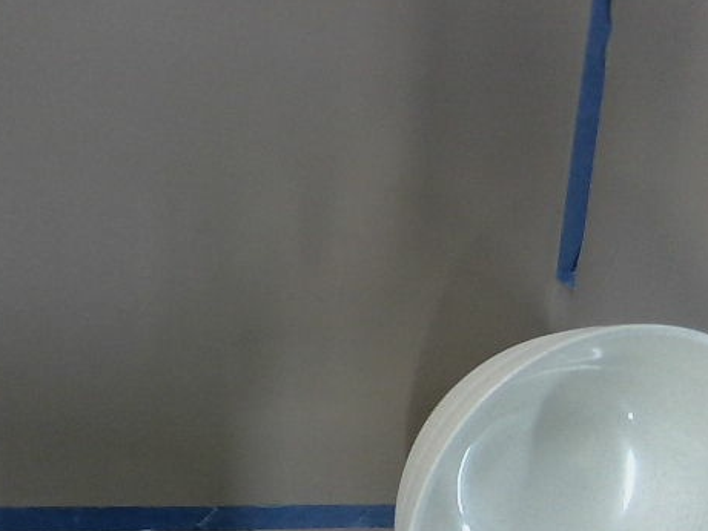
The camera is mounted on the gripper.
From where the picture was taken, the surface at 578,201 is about 0.29 meters away.
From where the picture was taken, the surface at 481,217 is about 0.28 meters away.
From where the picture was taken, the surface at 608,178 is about 0.29 meters away.
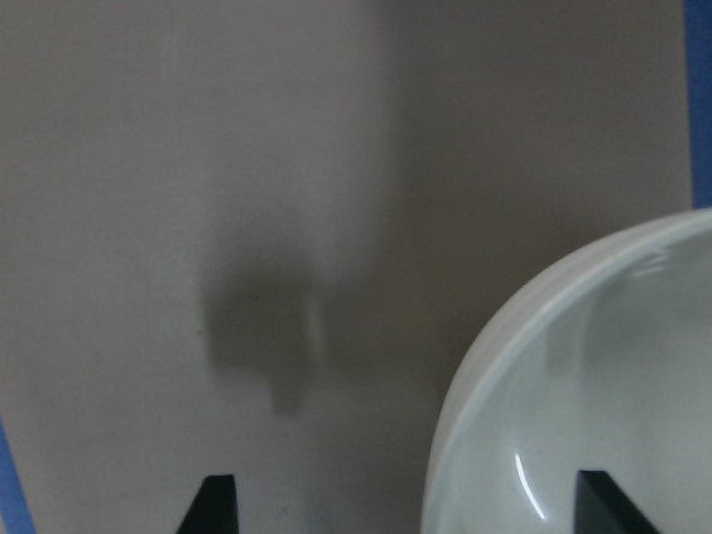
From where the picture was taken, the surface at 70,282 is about 0.18 meters away.
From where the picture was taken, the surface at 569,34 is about 0.17 meters away.
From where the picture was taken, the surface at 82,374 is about 0.19 meters away.
